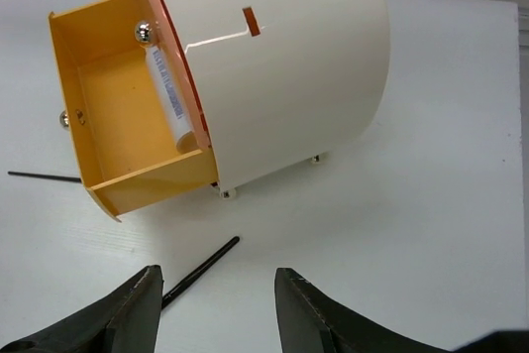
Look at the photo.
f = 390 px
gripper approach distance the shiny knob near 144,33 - 10 inches
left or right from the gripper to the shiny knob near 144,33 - left
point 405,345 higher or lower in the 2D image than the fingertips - lower
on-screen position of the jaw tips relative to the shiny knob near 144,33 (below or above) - below
